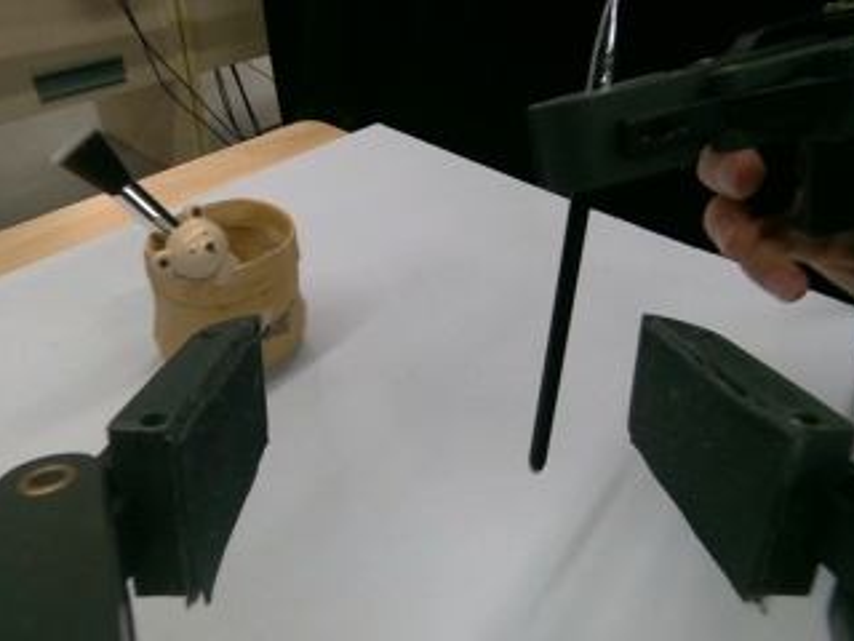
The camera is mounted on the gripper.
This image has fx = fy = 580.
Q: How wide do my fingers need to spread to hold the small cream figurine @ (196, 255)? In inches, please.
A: 1.2
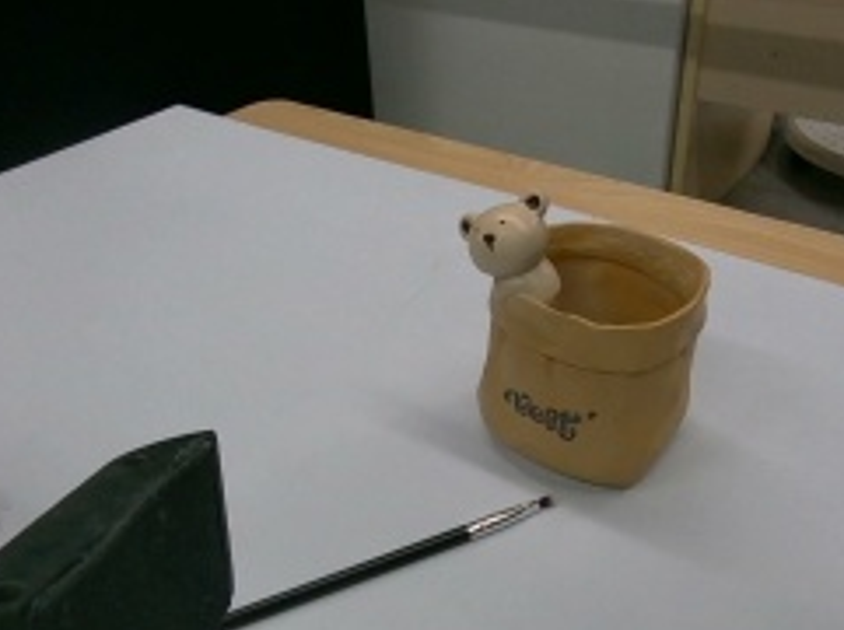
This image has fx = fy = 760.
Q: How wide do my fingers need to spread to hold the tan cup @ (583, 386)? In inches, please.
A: 2.8
